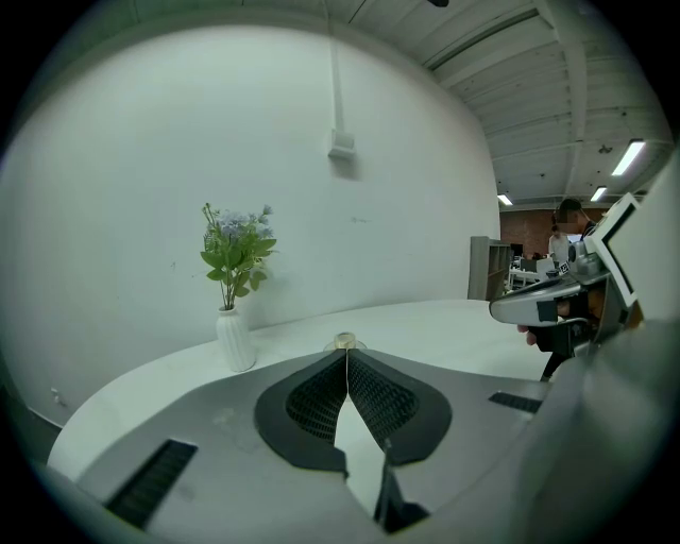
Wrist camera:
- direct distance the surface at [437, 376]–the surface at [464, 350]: 32.1 cm.
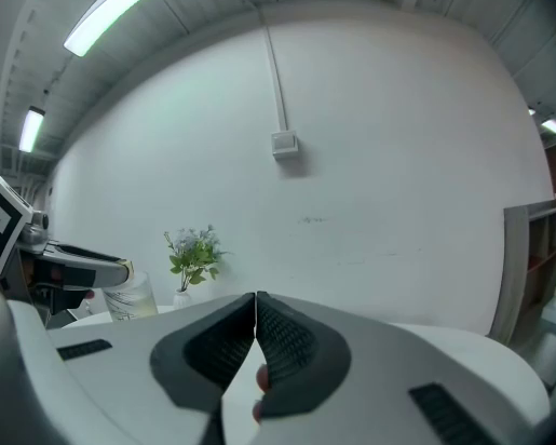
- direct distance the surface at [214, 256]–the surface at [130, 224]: 59.8 cm.
